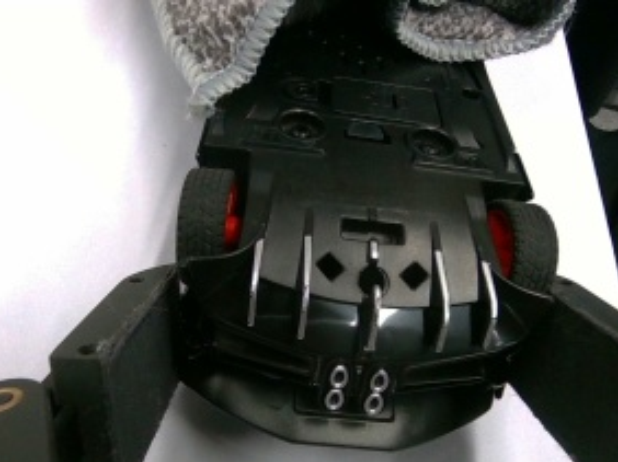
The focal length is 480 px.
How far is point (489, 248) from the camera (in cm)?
7.8
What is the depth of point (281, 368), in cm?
7.3
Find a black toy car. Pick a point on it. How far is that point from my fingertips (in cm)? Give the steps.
Where the fingertips would meet: pixel (340, 294), depth ~ 11.4 cm
Black toy car: pixel (369, 248), depth ~ 7.5 cm
Forward = object depth - fingertip depth = 7.5 - 11.4 = -3.9 cm
Right of the fingertips ~ 0.1 cm
Down from the fingertips ~ -1.0 cm
Total distance = sqrt(forward**2 + right**2 + down**2) = sqrt((-3.9)**2 + 0.1**2 + (-1.0)**2) = 4.0 cm
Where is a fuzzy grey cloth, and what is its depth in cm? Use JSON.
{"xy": [218, 31], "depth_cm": 10.1}
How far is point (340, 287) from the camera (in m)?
0.072
